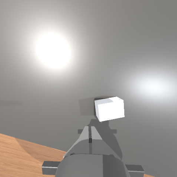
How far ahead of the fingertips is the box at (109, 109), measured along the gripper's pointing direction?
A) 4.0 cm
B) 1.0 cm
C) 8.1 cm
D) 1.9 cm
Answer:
C
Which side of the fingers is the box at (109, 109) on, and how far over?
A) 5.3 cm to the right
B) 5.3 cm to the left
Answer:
A
